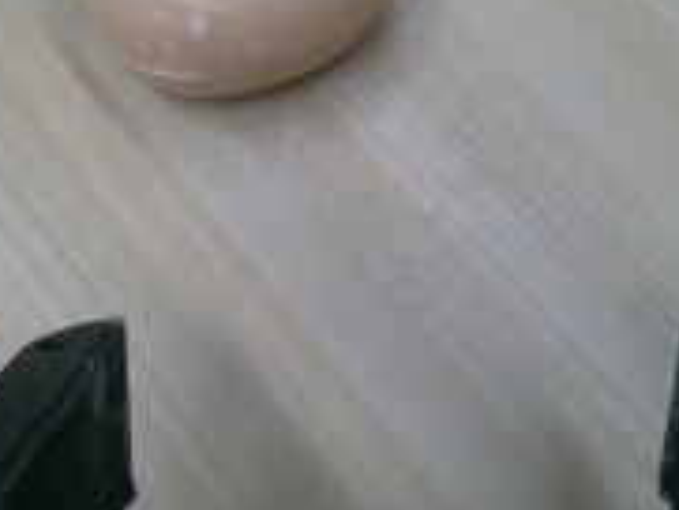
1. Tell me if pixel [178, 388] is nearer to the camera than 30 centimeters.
Yes
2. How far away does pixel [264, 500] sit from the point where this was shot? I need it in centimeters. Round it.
12 centimeters
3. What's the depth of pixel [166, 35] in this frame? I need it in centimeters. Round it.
13 centimeters
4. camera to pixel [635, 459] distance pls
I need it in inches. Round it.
5 inches
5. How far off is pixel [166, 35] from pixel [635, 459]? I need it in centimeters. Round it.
10 centimeters
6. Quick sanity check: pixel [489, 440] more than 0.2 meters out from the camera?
No
